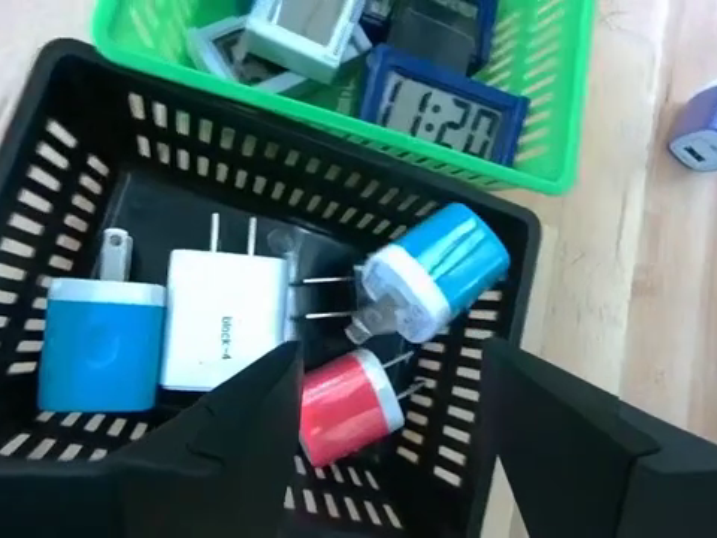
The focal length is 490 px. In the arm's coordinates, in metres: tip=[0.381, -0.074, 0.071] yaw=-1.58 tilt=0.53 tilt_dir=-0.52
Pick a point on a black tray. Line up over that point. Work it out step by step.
Black tray: pixel (3, 284)
Going straight down, the gripper lands at: (321, 344)
Gap right in the picture ≈ -0.095 m
Gap up in the picture ≈ 0.018 m
Picture right, in the arm's axes = (cos(yaw), sin(yaw)) = (cos(-1.58), sin(-1.58)) = (-0.009, -1.000)
Picture up, in the arm's axes = (-sin(yaw), cos(yaw)) = (1.000, -0.009)
Move = gap right × picture right + gap up × picture up = -0.095 × (-0.009, -1.000) + 0.018 × (1.000, -0.009) = (0.019, 0.095) m
Goal = tip + move = (0.381, -0.074) + (0.019, 0.095) = (0.400, 0.021) m
Length of the move = √(0.019² + 0.095²) = 0.097 m
Lined up to begin with (within 0.02 m)? 0.097 ≥ 0.02, so no
